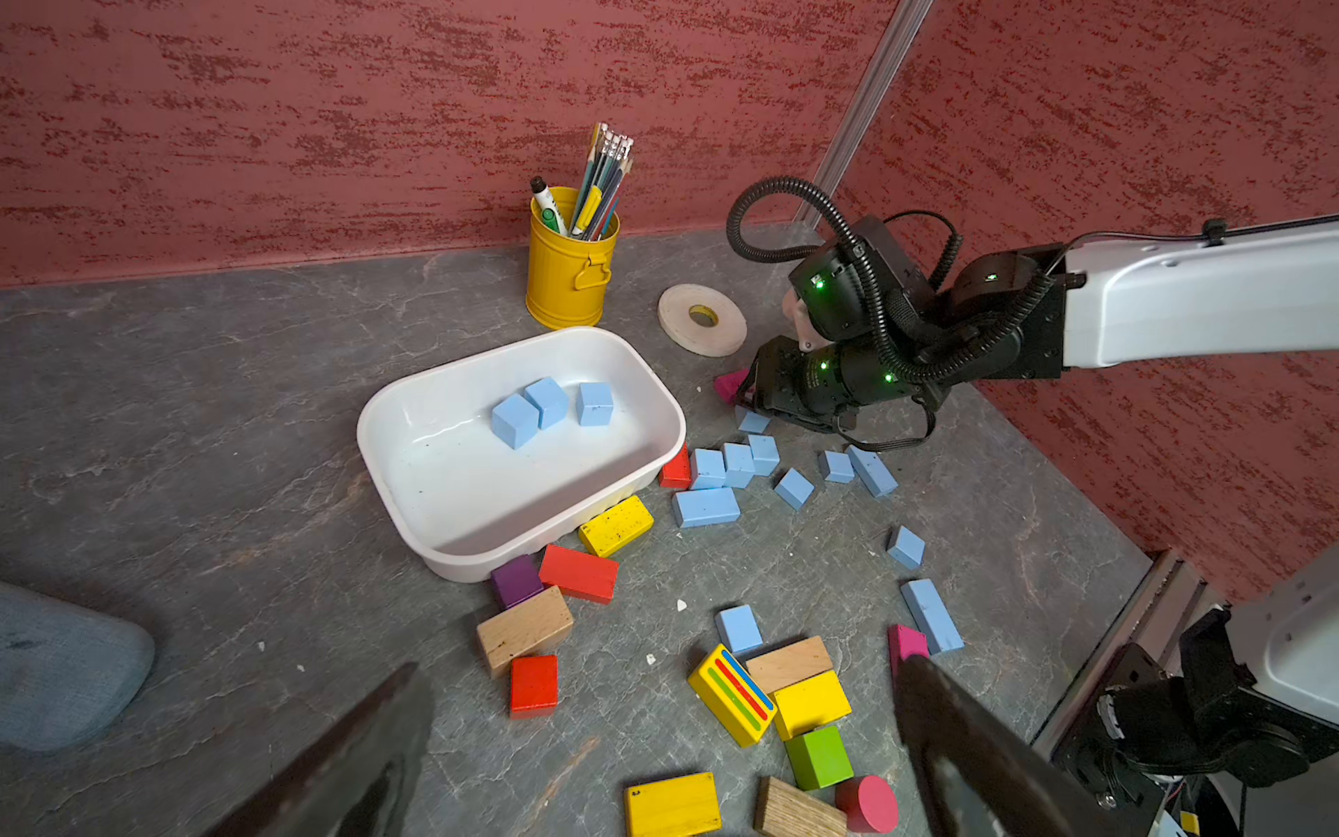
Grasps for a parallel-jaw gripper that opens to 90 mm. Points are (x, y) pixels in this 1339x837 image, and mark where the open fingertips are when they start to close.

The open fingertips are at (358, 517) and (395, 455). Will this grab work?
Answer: No

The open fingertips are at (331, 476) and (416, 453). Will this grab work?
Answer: Yes

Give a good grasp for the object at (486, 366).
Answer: [[338, 497], [416, 473]]

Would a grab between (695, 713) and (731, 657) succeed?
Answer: Yes

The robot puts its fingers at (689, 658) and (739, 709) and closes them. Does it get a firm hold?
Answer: No

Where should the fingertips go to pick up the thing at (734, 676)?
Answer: [[674, 664], [776, 731]]

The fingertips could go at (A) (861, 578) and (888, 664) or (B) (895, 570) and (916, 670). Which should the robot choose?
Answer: B

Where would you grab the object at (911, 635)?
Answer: [[899, 579], [930, 662]]

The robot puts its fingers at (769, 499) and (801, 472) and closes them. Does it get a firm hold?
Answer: Yes

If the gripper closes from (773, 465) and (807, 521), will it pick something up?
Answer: No

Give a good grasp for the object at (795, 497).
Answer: [[764, 498], [818, 483]]

